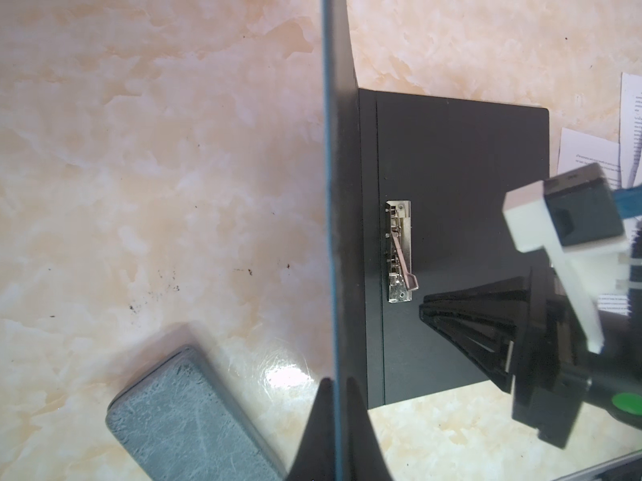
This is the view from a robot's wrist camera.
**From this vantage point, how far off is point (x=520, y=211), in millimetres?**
approx. 140 mm

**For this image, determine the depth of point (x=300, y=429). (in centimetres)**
approx. 26.8 cm

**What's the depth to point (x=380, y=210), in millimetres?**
approx. 272 mm

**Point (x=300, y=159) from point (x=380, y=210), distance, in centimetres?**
approx. 9.2 cm

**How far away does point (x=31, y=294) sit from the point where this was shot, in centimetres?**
approx. 21.4 cm

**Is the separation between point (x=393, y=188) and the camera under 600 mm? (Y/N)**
Y

